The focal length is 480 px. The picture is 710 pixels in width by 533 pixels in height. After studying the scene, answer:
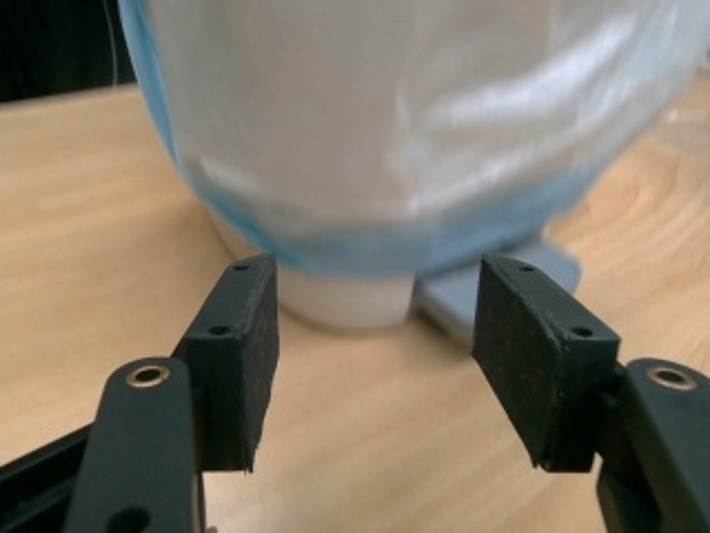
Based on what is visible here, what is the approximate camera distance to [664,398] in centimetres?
6.4

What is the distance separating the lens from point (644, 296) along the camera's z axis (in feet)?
0.796

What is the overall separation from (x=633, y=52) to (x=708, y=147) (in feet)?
0.975

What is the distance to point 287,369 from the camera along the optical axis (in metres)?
0.195

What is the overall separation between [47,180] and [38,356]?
154 mm

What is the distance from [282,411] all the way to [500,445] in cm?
8.0

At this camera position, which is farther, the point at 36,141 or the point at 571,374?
the point at 36,141

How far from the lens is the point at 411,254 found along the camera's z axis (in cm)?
17.6

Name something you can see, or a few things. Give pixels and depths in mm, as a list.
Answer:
- bin [416, 134]: 138 mm

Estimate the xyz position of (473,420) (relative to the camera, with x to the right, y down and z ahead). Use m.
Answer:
(0.044, 0.058, 0.182)

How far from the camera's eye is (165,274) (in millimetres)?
234

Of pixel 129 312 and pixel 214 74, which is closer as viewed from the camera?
pixel 214 74

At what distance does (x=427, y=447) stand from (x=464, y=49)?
129mm

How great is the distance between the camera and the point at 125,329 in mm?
205

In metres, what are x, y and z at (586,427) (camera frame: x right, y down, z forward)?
(0.036, 0.025, 0.076)

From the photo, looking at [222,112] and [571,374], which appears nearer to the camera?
[571,374]

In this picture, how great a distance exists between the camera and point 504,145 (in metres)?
0.153

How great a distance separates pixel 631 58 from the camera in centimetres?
15.5
